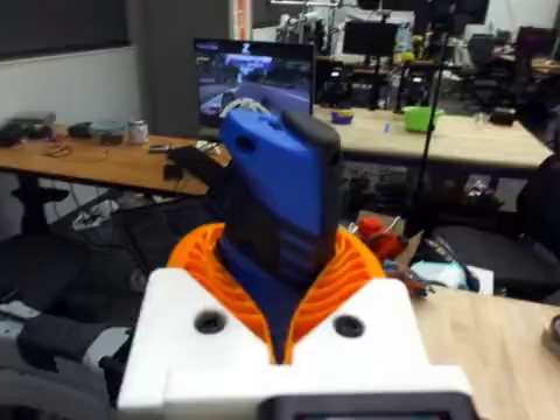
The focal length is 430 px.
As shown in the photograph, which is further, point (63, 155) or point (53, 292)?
point (63, 155)

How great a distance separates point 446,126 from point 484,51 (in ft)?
12.637

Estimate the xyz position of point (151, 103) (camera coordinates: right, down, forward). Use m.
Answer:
(-1.061, -0.880, 3.464)

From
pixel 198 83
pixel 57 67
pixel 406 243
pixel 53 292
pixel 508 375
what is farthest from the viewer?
pixel 57 67

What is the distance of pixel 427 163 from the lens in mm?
2255

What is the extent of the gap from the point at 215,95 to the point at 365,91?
3732 mm

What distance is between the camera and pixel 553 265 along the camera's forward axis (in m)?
1.914

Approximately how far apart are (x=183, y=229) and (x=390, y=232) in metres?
0.616

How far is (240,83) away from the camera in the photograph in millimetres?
1648

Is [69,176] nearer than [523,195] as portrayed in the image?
Yes

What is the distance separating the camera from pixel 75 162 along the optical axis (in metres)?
1.773

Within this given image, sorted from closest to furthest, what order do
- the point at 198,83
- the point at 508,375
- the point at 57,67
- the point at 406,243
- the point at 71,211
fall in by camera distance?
1. the point at 508,375
2. the point at 406,243
3. the point at 198,83
4. the point at 57,67
5. the point at 71,211

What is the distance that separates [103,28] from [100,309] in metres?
1.926

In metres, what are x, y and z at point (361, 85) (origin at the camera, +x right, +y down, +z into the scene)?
(0.991, -1.528, 5.249)

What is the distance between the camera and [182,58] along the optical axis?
3169 millimetres

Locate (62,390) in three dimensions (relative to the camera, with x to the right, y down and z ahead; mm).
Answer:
(-248, 206, 481)

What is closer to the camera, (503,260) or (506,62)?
(503,260)

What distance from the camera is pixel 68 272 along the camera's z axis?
1.623 m

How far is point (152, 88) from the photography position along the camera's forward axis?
340.0cm

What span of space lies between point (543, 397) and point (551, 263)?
145.5 cm

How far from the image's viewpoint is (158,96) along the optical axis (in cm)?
340.7

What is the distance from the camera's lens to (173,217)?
1.156 m

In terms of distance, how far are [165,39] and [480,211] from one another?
2485 mm
